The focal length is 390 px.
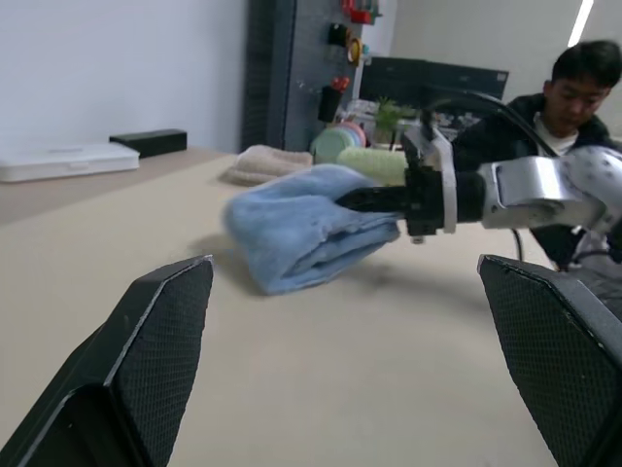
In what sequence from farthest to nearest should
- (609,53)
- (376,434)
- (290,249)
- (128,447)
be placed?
(609,53) > (290,249) > (376,434) > (128,447)

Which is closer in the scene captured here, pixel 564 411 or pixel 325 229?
pixel 564 411

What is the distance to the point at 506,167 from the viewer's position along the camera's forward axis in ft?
1.070

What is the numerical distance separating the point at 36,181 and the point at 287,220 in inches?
16.25

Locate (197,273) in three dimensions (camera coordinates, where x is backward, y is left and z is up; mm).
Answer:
(-91, 27, -9)

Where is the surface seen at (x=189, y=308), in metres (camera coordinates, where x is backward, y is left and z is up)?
(-0.085, 0.027, -0.016)

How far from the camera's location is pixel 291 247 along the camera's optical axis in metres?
0.315

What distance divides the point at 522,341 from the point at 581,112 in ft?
4.221

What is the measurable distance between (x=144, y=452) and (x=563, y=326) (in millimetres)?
75

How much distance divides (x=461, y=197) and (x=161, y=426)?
0.999ft

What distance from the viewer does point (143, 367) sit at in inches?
2.55

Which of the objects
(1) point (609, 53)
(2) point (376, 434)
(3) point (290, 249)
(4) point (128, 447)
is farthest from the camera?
(1) point (609, 53)

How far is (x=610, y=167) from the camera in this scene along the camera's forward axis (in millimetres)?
298

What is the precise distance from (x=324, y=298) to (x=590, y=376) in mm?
269

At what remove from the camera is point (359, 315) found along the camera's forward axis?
1.016 feet

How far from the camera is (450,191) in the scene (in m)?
0.319

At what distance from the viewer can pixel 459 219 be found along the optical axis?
331 mm

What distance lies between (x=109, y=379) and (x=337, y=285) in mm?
301

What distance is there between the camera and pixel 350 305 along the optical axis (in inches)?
12.62

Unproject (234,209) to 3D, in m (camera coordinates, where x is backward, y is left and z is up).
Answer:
(-0.335, 0.065, 0.023)

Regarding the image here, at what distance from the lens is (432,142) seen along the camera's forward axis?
332mm

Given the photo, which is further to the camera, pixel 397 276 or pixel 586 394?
pixel 397 276

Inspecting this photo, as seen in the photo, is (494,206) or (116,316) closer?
(116,316)
